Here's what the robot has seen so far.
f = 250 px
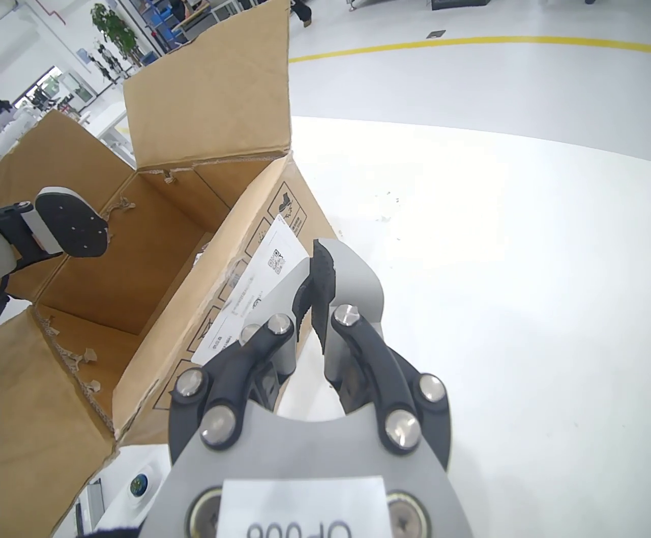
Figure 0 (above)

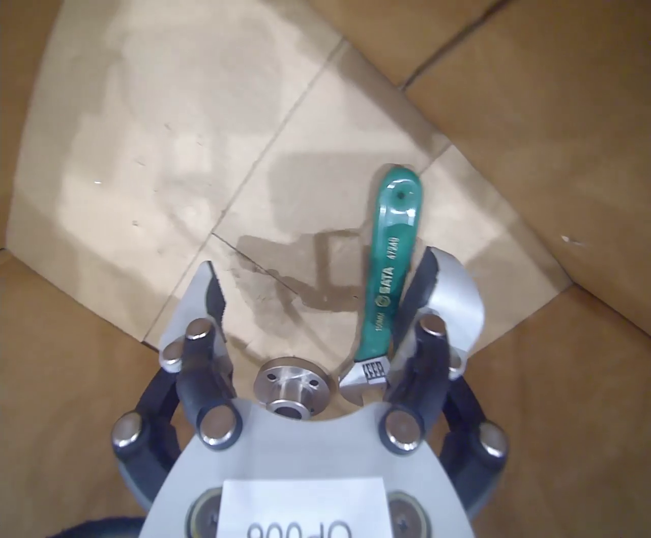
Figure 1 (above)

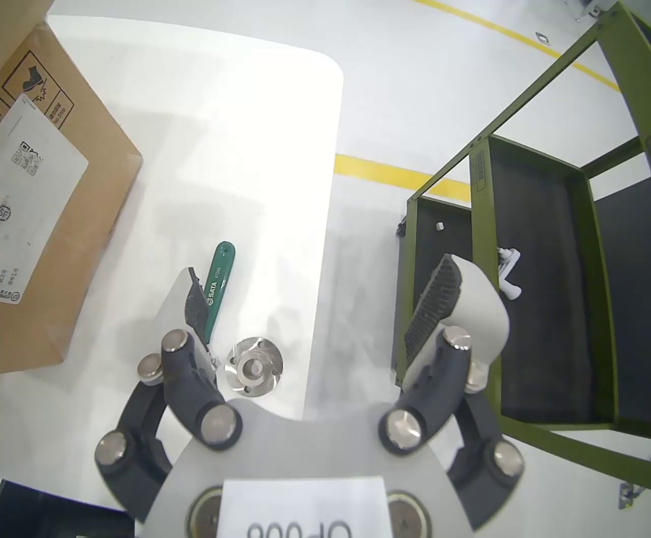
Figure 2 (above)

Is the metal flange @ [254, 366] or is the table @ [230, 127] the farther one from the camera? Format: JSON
{"result": "table"}

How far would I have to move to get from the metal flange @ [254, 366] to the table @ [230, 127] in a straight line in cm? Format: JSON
{"result_cm": 29}

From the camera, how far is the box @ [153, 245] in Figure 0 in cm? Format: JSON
{"result_cm": 40}

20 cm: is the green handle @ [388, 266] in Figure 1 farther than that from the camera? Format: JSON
{"result": false}

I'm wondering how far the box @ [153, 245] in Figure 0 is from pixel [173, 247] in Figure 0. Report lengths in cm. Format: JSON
{"result_cm": 3}

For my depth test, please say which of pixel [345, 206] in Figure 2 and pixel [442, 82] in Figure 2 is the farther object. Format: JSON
{"result": "pixel [442, 82] in Figure 2"}

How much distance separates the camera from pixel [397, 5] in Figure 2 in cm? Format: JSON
{"result_cm": 140}

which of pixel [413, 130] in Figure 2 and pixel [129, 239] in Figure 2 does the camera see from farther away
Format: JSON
{"result": "pixel [413, 130] in Figure 2"}

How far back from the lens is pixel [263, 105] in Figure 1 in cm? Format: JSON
{"result_cm": 11}

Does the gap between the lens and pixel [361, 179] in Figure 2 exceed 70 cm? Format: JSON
{"result": true}

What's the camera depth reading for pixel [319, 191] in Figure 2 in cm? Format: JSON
{"result_cm": 31}

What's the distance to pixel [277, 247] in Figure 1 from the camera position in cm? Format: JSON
{"result_cm": 14}

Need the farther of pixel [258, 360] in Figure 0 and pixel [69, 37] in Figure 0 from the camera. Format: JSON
{"result": "pixel [69, 37] in Figure 0"}

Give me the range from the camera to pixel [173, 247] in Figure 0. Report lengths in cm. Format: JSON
{"result_cm": 43}

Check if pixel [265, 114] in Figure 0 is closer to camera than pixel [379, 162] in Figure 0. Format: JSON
{"result": true}

